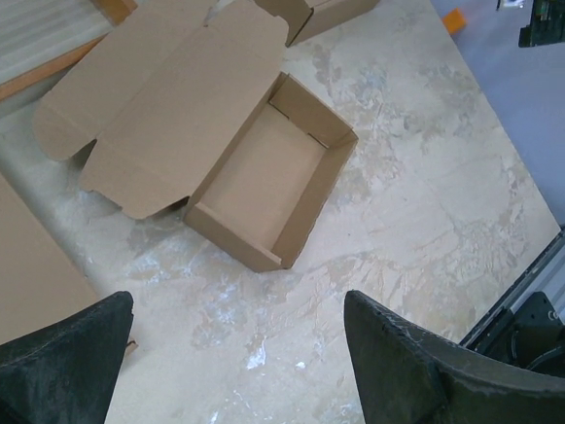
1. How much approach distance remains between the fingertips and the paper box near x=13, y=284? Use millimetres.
around 73 millimetres
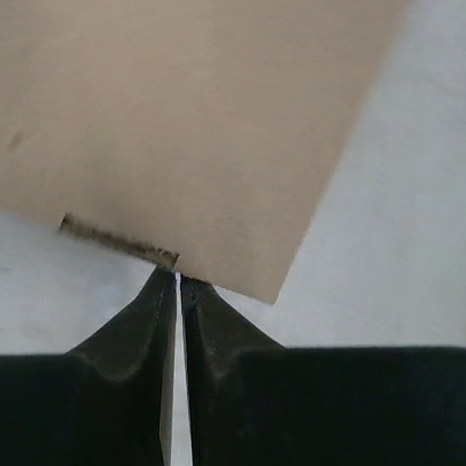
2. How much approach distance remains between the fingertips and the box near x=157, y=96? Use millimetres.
around 5 millimetres
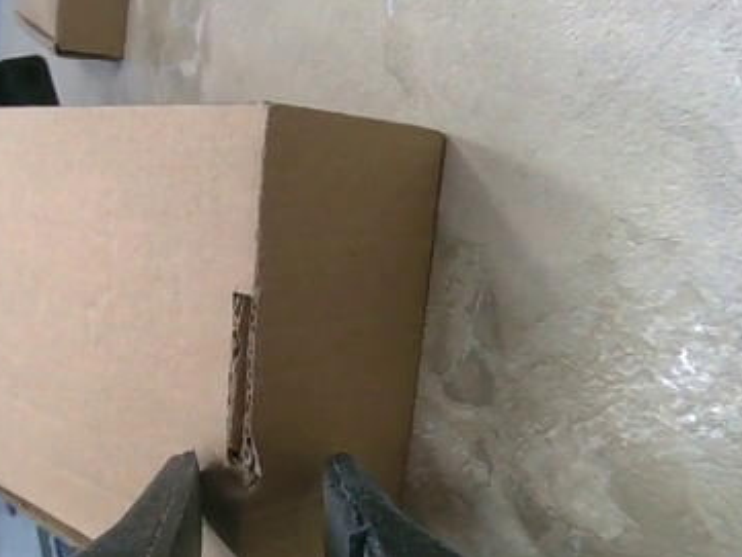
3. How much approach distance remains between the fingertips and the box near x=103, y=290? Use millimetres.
around 36 millimetres
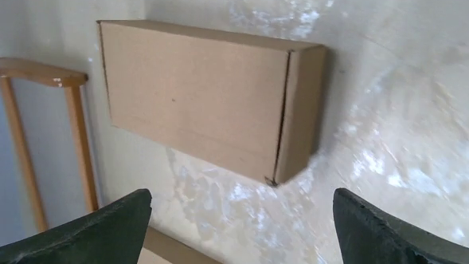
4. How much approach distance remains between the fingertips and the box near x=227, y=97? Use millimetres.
around 86 millimetres
